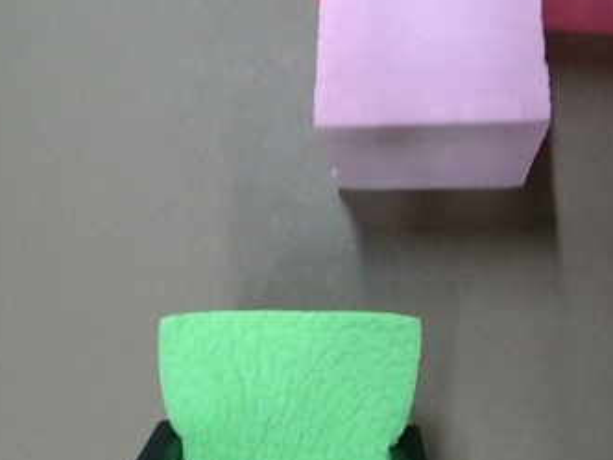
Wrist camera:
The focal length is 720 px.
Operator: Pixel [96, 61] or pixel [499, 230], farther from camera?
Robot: pixel [96, 61]
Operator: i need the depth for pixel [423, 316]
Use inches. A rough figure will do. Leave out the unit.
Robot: 9
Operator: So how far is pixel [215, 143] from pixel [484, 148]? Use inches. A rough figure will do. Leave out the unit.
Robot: 4
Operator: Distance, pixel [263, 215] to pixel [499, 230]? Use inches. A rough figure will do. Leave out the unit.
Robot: 3
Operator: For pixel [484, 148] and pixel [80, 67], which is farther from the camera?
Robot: pixel [80, 67]
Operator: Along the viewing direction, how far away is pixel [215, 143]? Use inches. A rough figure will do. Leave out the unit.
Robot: 10
